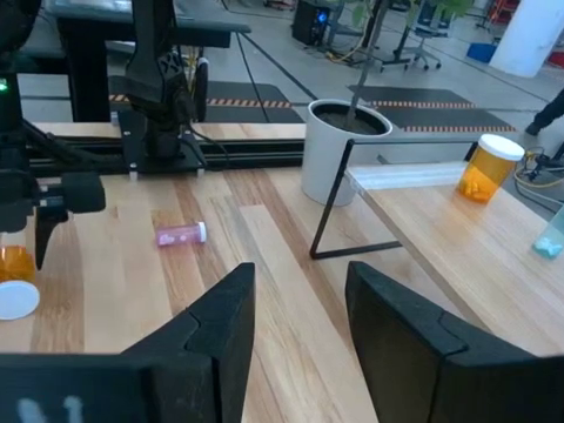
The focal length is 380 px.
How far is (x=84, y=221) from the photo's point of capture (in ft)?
1.605

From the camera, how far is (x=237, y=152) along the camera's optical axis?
2.288 ft

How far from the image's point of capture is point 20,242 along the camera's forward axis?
43.9 cm

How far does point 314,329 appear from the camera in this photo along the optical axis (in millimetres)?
432

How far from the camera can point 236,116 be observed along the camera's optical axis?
2.738 metres

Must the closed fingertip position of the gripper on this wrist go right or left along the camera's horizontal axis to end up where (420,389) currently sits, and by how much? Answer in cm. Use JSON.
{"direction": "right", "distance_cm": 1.8}

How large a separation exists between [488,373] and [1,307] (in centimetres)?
43.7

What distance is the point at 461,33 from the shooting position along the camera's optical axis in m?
5.571

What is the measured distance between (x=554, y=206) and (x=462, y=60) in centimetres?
341.1

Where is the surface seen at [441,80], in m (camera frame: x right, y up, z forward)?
(1.858, 1.534, 4.505)

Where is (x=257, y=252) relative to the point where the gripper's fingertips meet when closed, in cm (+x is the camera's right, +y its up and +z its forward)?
(-3.9, -3.6, 40.5)

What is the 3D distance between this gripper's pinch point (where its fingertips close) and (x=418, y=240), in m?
0.273

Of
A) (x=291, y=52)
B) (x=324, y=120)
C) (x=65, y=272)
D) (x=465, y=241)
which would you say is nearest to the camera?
(x=465, y=241)

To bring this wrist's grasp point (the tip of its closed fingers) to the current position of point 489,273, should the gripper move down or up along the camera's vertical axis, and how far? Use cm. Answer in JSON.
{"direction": "down", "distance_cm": 3.5}

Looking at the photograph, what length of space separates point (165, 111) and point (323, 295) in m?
0.343

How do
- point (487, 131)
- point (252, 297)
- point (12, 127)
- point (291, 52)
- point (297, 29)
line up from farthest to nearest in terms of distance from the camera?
point (297, 29) > point (291, 52) > point (487, 131) > point (12, 127) > point (252, 297)

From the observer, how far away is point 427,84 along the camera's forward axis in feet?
14.018

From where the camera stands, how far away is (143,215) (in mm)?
522

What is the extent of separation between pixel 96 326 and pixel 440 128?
341.0 cm

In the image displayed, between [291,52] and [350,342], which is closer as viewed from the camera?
[350,342]

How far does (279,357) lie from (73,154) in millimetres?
415

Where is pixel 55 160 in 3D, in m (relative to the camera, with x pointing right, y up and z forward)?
(-0.331, 0.075, 0.539)

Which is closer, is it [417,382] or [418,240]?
[417,382]

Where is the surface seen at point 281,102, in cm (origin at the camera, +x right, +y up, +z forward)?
(-0.7, 89.4, 312.8)

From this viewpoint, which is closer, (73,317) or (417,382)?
(417,382)

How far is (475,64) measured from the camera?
530.1cm

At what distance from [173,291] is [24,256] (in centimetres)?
16.3
